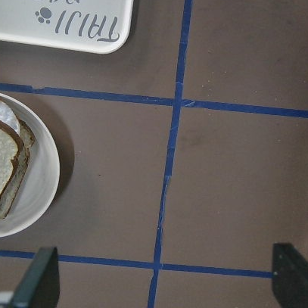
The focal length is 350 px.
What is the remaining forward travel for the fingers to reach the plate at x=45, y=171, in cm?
30.5 cm
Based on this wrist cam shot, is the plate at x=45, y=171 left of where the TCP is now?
yep
